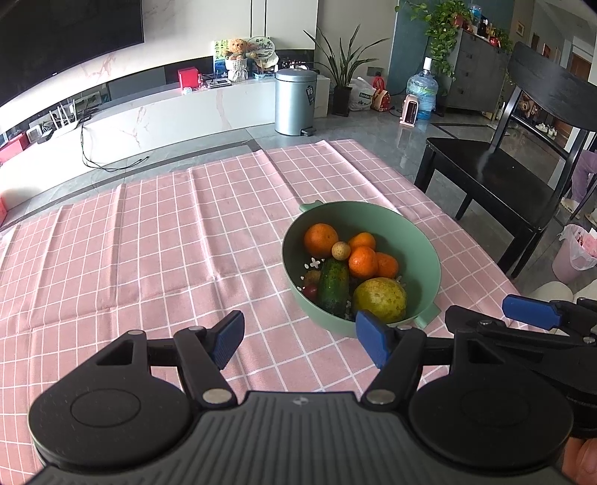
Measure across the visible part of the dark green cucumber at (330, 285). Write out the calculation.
Actual size ≈ 3.6 cm
Edge pixels: (318, 284), (349, 289)
Size in pixels = sqrt((349 - 318)^2 + (289 - 284)^2) = 31 px
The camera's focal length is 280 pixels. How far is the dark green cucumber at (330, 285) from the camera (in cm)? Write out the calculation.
Distance = focal length * actual size / size in pixels = 280 * 3.6 / 31 = 32.5 cm
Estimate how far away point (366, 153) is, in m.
0.68
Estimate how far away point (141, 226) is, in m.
0.46
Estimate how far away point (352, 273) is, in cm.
35.5
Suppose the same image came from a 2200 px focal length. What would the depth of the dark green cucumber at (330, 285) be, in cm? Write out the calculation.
Distance = focal length * actual size / size in pixels = 2200 * 3.6 / 31 = 255.5 cm
